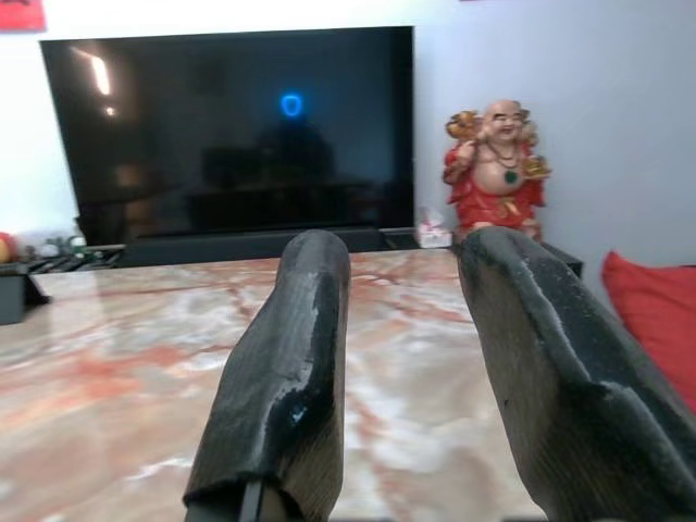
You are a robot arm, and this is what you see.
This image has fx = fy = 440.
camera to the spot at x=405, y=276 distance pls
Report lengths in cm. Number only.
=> 66.3
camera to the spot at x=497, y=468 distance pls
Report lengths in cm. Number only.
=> 28.2
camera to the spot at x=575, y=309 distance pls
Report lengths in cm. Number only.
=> 6.5
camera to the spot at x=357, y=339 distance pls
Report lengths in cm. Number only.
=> 46.8
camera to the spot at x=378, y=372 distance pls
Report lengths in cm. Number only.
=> 40.1
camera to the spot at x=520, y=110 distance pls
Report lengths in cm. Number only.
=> 127.7
